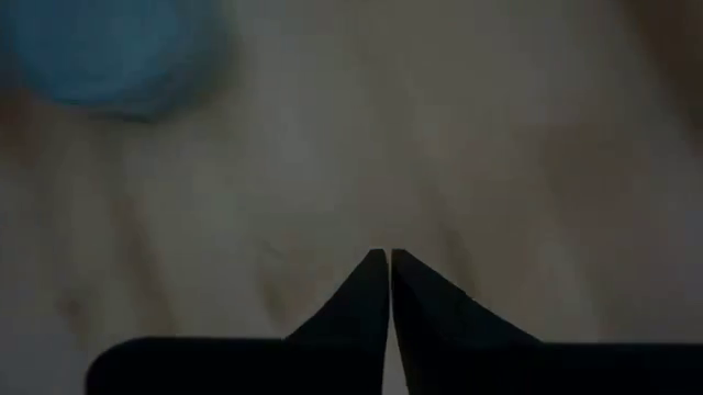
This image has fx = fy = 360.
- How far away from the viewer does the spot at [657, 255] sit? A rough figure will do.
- Along the camera's viewing axis, the spot at [657, 255] is 16 centimetres out.
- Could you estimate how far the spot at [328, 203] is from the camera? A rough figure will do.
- The distance between the lens and the spot at [328, 203] is 17 centimetres.
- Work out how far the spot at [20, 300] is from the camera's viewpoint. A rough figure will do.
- Looking through the camera, the spot at [20, 300] is about 17 centimetres away.
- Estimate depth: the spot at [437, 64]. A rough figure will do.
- From the lens, the spot at [437, 64] is about 17 centimetres away.
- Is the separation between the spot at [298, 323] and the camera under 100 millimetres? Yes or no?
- No
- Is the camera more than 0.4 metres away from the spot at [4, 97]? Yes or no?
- No
